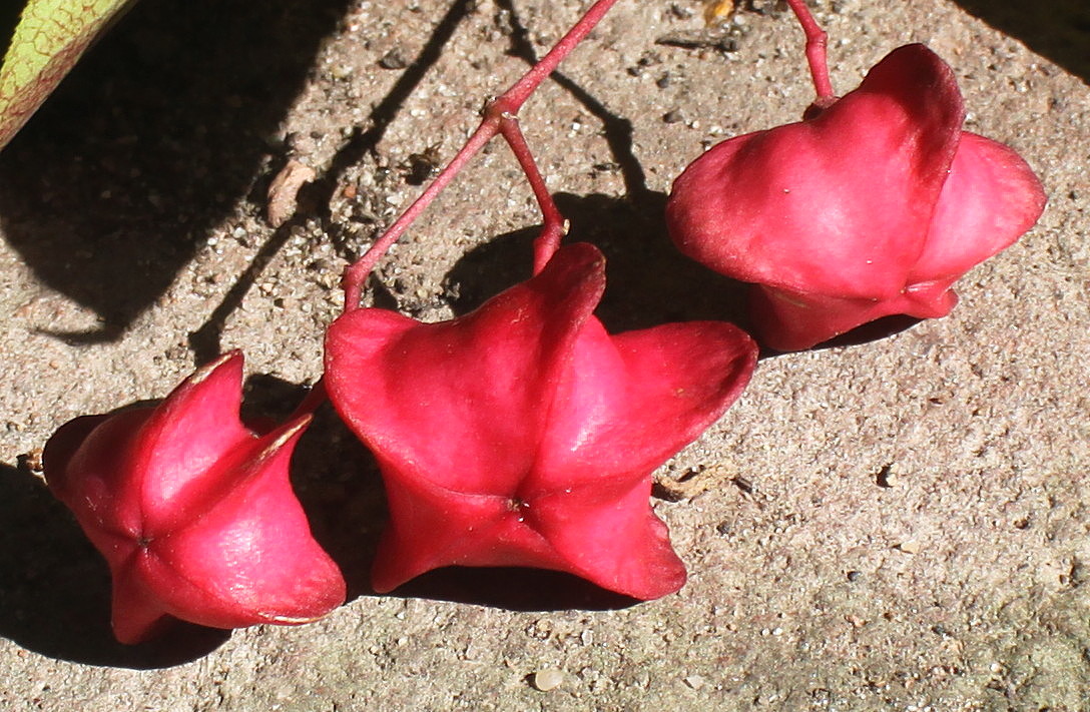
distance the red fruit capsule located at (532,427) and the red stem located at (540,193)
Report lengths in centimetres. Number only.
1.4
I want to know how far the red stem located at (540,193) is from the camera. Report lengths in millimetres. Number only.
86
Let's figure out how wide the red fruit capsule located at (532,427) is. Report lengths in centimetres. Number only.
1.5
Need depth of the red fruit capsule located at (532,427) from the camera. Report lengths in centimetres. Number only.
7.6
